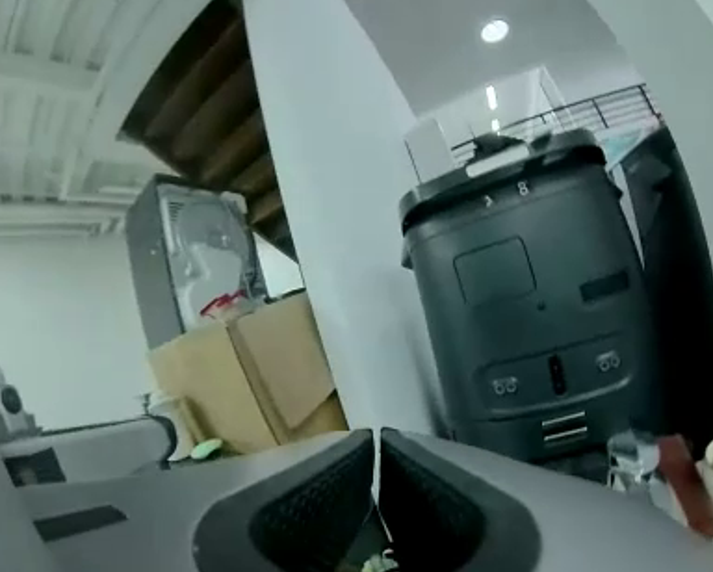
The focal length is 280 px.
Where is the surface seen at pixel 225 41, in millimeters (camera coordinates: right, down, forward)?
(-720, -1292, 1152)

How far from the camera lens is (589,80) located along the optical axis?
3.51m

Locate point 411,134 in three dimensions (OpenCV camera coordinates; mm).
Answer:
(370, -1060, 1790)

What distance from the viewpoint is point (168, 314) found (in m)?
1.16

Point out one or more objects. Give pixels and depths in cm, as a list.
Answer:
- dark bin [544,292]: 49.7 cm

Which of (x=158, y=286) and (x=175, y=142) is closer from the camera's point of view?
(x=158, y=286)

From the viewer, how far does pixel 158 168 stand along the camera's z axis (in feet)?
5.71

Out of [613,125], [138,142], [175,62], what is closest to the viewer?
[175,62]

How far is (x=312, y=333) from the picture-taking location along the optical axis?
0.68 metres

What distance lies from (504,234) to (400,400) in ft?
1.69

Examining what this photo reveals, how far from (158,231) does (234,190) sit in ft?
1.78

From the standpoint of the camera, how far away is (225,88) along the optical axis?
4.661 feet

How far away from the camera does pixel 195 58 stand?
119.2 centimetres

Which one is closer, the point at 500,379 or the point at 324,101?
the point at 500,379

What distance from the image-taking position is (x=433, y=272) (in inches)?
24.75

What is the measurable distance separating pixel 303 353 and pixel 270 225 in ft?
6.70

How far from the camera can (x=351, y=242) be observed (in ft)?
2.49

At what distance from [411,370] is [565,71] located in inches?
251.65
